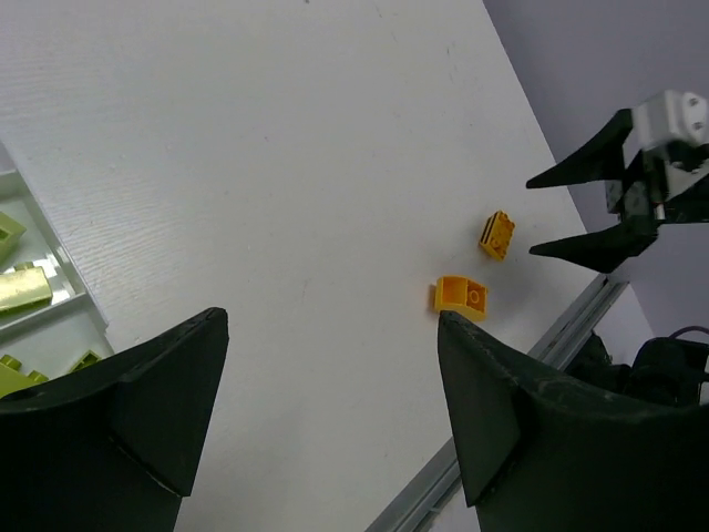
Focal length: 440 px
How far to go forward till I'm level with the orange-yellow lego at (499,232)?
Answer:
11.8 in more.
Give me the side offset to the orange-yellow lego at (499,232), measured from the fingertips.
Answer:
My estimate is 7.6 in right.
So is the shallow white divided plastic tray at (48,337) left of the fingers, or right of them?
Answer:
left
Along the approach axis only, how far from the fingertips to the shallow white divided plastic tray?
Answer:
That'd be 2.1 in.
